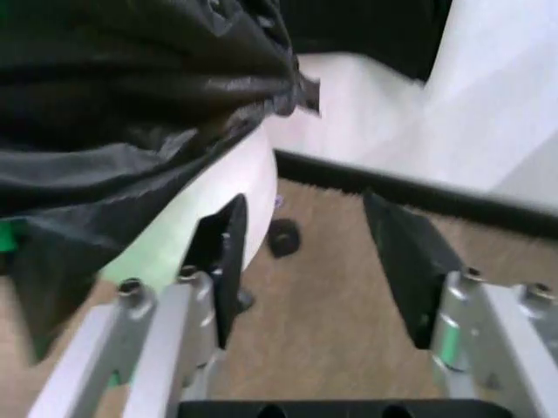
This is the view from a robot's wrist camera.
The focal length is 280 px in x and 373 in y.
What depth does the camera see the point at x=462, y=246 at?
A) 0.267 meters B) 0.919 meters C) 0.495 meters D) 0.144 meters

C)

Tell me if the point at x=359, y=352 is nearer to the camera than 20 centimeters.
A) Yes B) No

B)

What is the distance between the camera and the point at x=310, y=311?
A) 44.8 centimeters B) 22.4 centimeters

A)

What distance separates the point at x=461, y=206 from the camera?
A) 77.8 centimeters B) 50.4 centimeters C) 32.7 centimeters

B)

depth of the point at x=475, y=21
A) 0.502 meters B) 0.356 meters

B)

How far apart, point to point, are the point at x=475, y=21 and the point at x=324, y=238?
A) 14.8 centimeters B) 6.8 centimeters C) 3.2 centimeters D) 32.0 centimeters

D)

